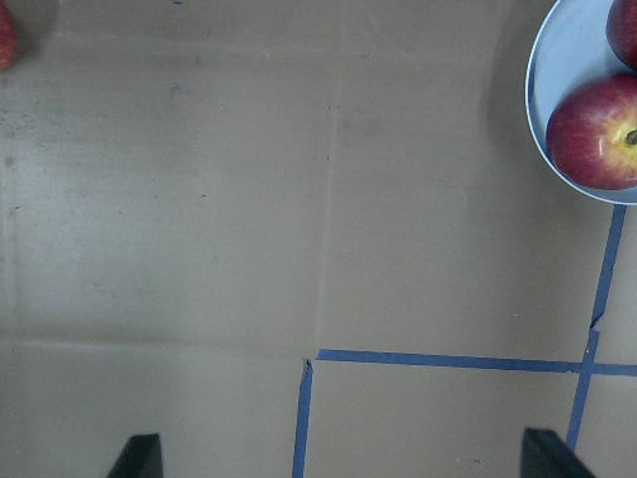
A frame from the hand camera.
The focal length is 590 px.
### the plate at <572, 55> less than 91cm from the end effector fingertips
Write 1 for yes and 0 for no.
1

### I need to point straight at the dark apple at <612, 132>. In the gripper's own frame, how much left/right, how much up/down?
right 19.2cm, up 10.1cm

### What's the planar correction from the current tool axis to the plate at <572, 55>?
right 18.8cm, up 16.0cm

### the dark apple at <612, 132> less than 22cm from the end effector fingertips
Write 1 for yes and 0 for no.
0

